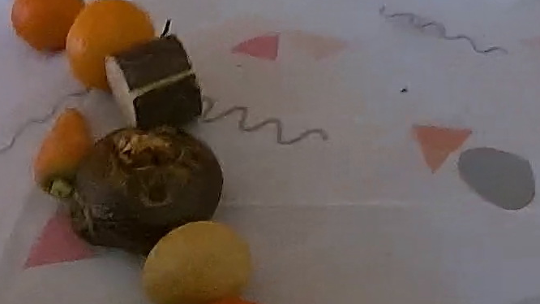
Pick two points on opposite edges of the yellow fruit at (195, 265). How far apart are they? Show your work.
Real span: about 2.9 cm
Edges: (143, 287), (246, 245)
Span in pixels = sqrt((246 - 143)^2 + (287 - 245)^2) = 111 px
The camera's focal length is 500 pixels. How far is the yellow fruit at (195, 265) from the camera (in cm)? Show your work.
Depth = focal length * real span / span in pixels = 500 * 2.9 / 111 = 13.1 cm
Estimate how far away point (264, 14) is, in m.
0.236
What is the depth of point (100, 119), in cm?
19.4
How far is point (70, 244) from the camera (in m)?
0.155
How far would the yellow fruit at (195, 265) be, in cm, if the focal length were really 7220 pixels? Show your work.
Depth = focal length * real span / span in pixels = 7220 * 2.9 / 111 = 188.6 cm
